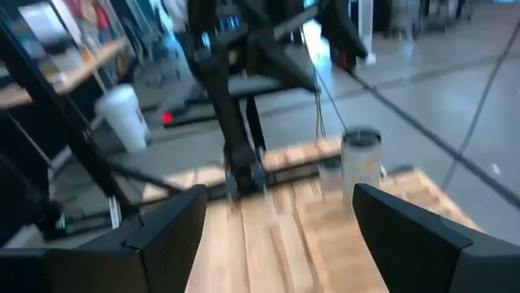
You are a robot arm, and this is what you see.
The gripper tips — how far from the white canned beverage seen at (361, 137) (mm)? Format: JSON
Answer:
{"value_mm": 304}
